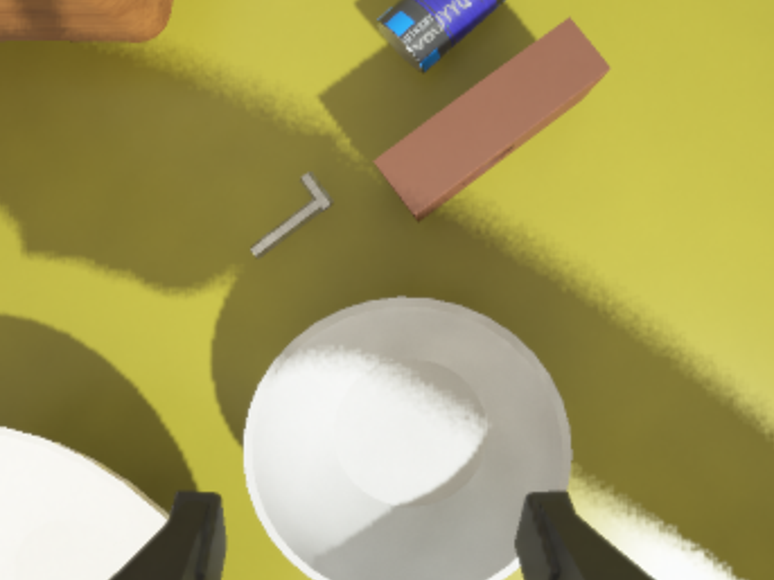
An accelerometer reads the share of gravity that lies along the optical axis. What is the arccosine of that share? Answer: 5 deg
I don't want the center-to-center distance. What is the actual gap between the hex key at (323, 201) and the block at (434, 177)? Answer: 2.1 cm
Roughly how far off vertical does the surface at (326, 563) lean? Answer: 14 deg
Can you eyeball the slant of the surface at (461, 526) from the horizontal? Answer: 47 deg
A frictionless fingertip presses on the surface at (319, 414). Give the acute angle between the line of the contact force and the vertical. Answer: 40 deg
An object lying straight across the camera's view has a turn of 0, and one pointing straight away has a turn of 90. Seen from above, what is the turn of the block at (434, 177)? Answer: 36 deg
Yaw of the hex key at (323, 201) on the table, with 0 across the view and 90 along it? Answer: 36 deg
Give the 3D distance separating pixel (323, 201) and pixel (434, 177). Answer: 5.7 cm
